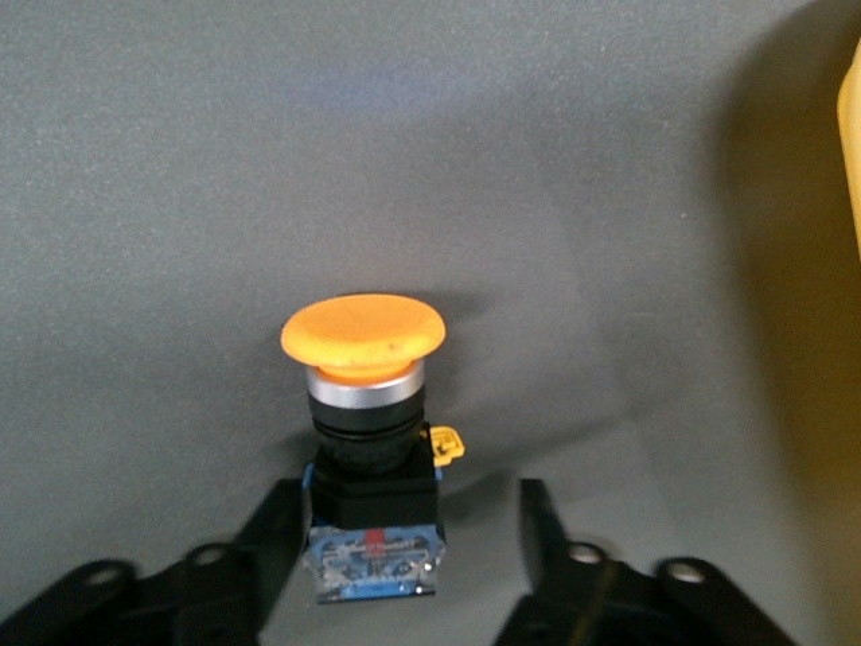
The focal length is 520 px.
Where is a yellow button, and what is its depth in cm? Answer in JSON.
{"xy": [363, 337], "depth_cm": 12.1}
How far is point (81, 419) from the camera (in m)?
0.15
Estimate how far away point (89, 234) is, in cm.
13.2
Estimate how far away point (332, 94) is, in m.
0.13
